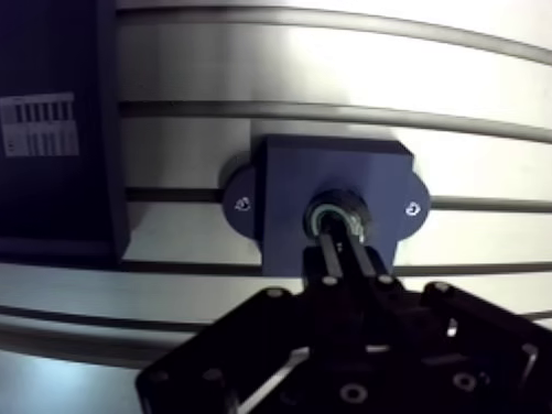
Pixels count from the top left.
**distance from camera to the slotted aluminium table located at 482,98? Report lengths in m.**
About 0.217 m.

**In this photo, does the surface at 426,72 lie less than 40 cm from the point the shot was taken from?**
Yes

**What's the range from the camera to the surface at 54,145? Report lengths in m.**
Close to 0.210 m.

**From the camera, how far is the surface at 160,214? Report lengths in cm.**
24.1 cm or so.

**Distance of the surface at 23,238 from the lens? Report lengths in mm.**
Roughly 212 mm.

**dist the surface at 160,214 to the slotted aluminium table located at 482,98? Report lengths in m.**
It comes to 0.199 m.

